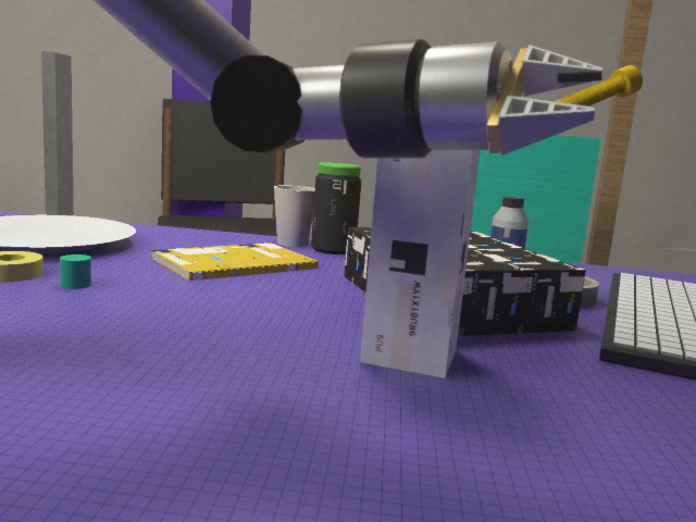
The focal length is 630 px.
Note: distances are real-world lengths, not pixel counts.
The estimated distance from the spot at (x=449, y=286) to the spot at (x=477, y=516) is 19.2 cm.
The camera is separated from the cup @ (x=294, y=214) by 93.4 cm.
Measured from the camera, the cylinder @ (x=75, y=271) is 64.2 cm away.
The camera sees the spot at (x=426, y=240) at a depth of 47.5 cm.
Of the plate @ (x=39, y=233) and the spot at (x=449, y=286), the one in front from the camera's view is the spot at (x=449, y=286).
